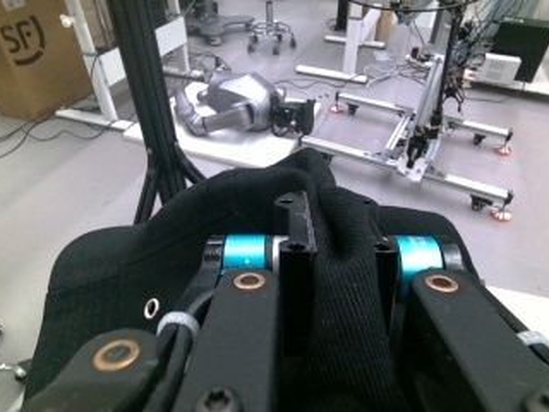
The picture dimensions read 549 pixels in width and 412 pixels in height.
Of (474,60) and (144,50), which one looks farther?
(474,60)

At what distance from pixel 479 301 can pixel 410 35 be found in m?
3.565

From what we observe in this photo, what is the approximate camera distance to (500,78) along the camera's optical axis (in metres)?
2.267

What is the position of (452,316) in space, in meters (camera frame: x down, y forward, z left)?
(0.019, 0.062, -0.030)

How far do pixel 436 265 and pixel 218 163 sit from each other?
5.556 ft

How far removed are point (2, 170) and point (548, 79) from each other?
10.422 ft

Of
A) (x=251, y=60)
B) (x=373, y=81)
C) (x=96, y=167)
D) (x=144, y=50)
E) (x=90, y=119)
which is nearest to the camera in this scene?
(x=144, y=50)

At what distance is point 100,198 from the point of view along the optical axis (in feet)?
5.170

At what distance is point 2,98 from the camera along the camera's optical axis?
2003mm

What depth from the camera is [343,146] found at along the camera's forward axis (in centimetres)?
168.9

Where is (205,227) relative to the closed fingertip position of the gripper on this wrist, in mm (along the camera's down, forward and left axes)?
(1, 15, 37)

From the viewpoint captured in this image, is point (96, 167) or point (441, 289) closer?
point (441, 289)

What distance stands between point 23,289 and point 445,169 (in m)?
1.776

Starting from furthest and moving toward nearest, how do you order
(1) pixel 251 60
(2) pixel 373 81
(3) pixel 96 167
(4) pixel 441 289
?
(1) pixel 251 60 > (2) pixel 373 81 > (3) pixel 96 167 > (4) pixel 441 289

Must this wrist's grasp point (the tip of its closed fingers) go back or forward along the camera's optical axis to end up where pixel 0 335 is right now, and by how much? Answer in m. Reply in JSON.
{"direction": "forward", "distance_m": 1.002}

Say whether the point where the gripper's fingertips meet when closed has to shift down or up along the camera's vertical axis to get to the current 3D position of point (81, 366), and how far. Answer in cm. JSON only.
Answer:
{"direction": "down", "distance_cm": 1.8}

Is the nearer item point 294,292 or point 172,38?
point 294,292

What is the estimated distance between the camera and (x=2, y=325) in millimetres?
1139

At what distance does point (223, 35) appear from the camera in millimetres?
3151

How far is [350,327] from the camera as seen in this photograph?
76 mm

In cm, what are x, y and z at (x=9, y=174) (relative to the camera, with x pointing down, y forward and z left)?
(-14.4, 169.9, 119.7)

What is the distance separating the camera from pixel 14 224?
146.0cm

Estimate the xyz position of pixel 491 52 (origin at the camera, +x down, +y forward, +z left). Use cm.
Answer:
(-96.3, 226.8, -136.1)

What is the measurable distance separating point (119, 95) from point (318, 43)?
1.643m

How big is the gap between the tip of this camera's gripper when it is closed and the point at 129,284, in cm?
7.4

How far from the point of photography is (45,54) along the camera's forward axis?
6.382 ft

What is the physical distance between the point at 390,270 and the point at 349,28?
2.542 metres
